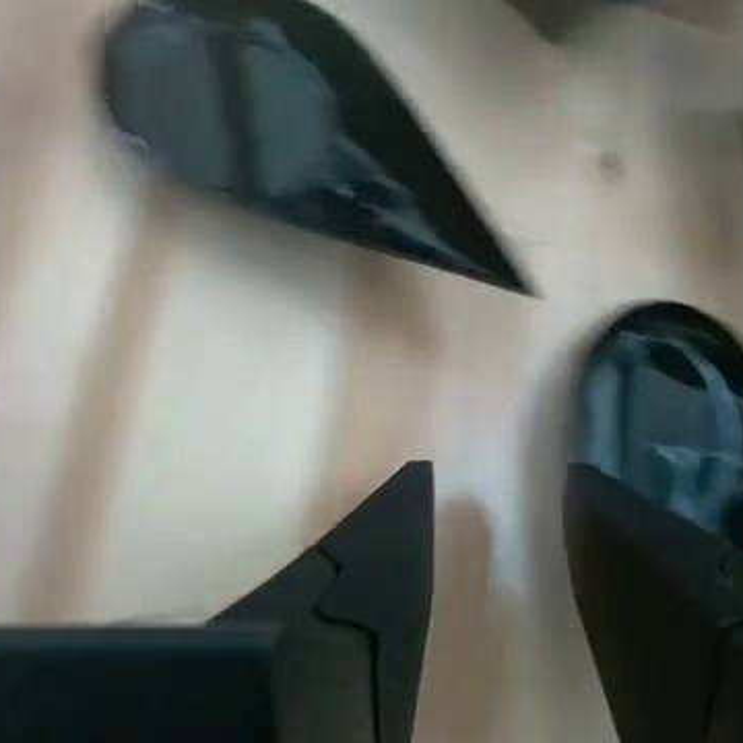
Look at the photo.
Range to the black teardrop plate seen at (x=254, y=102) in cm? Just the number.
13.3

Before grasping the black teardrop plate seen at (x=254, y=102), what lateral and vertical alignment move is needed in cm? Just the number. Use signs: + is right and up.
-4.6, 6.0

